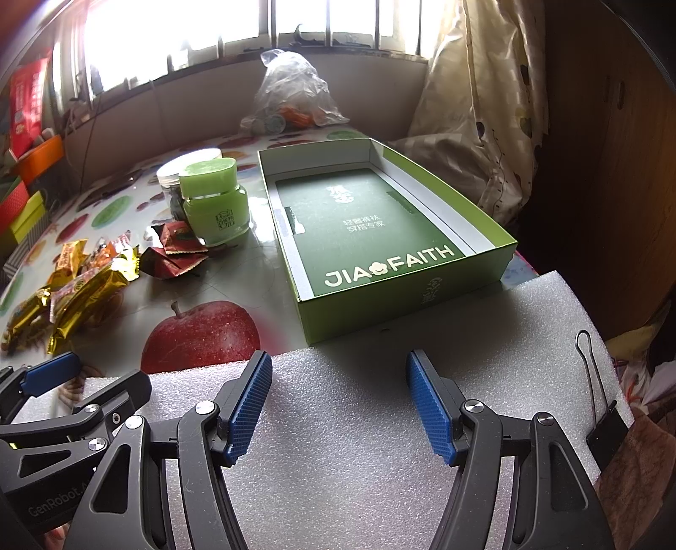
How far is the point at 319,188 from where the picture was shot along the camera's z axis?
0.262 metres

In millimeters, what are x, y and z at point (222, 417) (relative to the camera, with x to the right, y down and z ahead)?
(-36, 41, 69)

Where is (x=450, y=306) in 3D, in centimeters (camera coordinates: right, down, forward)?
(7.0, 1.1, 15.0)

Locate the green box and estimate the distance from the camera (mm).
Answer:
(406, 305), 140 mm

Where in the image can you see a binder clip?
[604,423]

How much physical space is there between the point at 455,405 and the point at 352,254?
0.132 meters

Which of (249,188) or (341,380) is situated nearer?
(341,380)

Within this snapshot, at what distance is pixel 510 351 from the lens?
12.5 centimetres

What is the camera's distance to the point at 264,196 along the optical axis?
0.259 m

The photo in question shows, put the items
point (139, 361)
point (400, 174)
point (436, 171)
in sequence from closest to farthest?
point (139, 361) < point (400, 174) < point (436, 171)

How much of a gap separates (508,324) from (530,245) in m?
0.711

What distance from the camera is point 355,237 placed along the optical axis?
7.88 inches

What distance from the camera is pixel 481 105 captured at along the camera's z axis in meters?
0.424

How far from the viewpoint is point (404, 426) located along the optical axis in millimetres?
103

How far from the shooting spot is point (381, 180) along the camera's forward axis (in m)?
0.277

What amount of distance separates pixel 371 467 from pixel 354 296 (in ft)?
0.255

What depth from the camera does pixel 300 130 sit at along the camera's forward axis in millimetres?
493

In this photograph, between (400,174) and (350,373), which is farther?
(400,174)

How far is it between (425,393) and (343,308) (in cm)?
5.5
